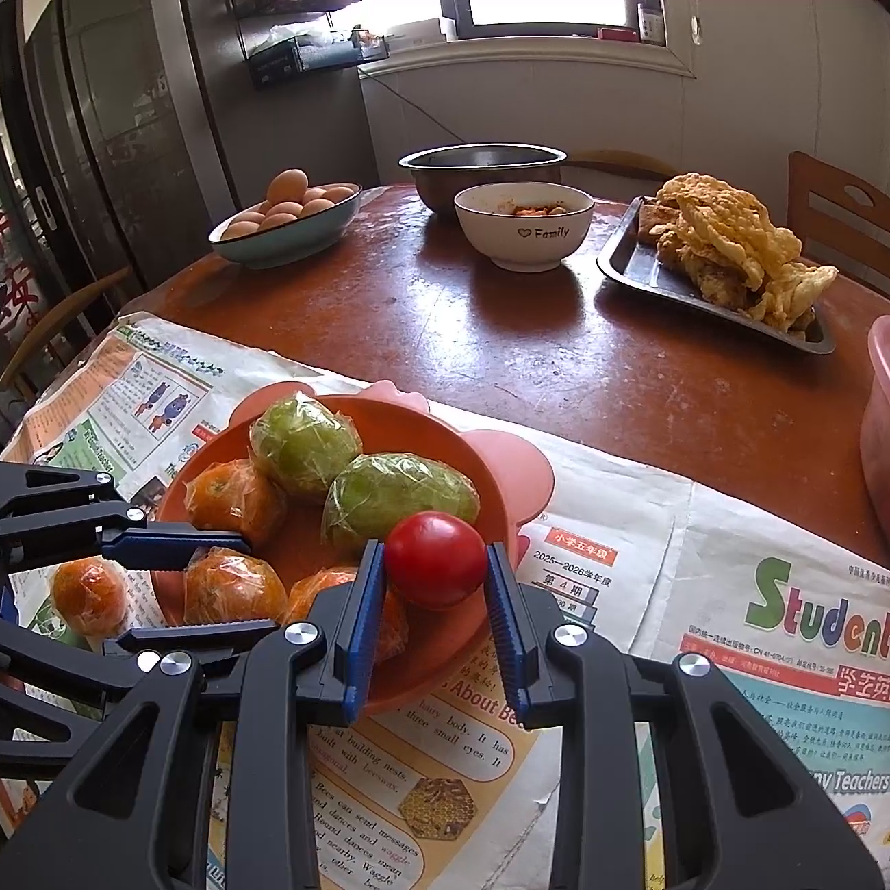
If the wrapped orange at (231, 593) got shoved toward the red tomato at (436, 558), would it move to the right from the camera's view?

yes

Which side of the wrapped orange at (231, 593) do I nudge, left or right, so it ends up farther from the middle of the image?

right

